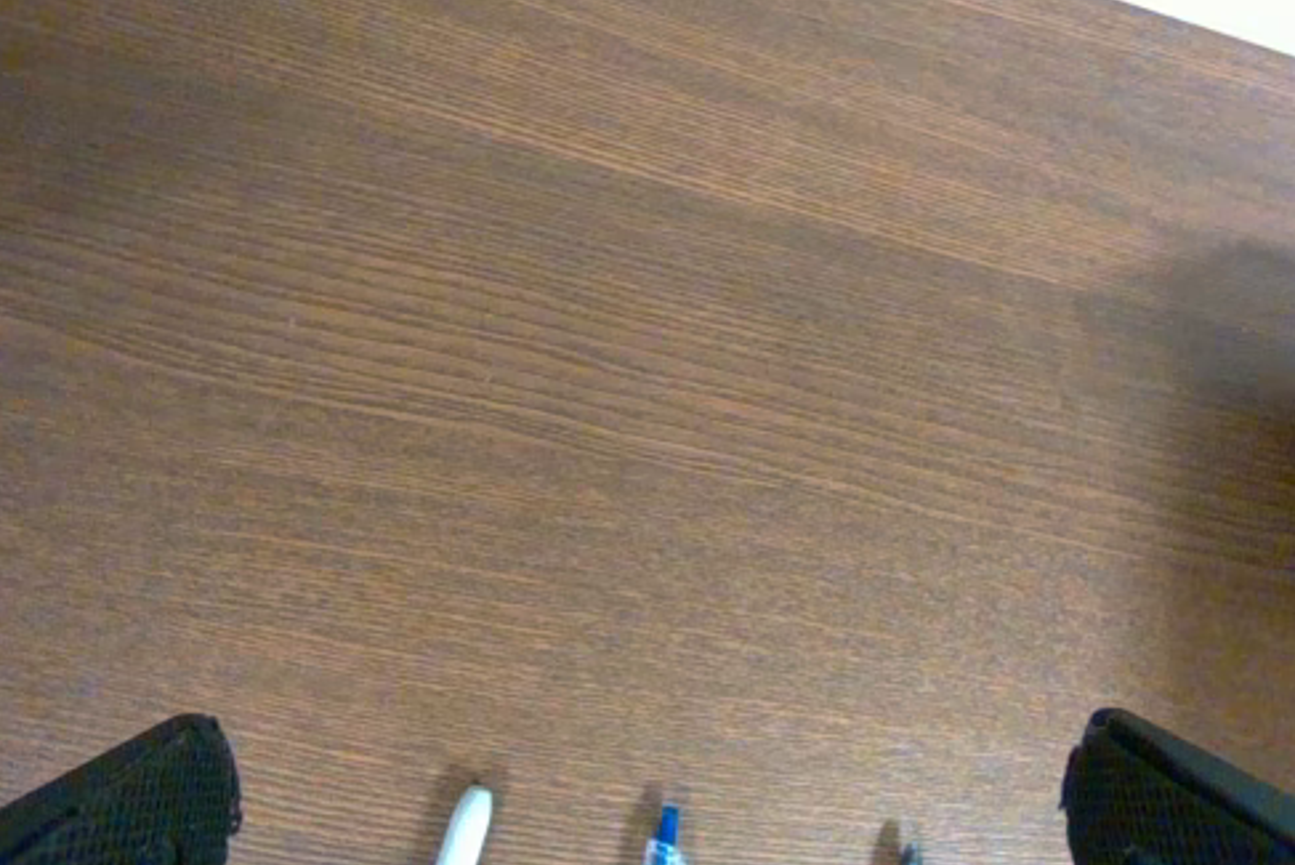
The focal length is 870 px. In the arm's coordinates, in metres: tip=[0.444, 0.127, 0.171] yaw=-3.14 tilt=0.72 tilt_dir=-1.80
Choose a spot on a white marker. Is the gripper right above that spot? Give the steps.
White marker: pixel (469, 823)
Where the gripper would land: (546, 699)
Gap right in the picture: about -0.021 m
Gap up in the picture: about -0.034 m
Picture right, in the arm's axes = (cos(yaw), sin(yaw)) = (cos(-3.14), sin(-3.14)) = (-1.000, -0.002)
Picture up, in the arm's axes = (-sin(yaw), cos(yaw)) = (0.002, -1.000)
Move = gap right * picture right + gap up * picture up = -0.021 * (-1.000, -0.002) + (-0.034) * (0.002, -1.000) = (0.021, 0.034) m
Goal = tip + move = (0.444, 0.127) + (0.021, 0.034) = (0.465, 0.161) m
Length of the move = sqrt(0.021^2 + 0.034^2) = 0.040 m
Lined up (within 0.02 m)? 0.040 >= 0.02, so no
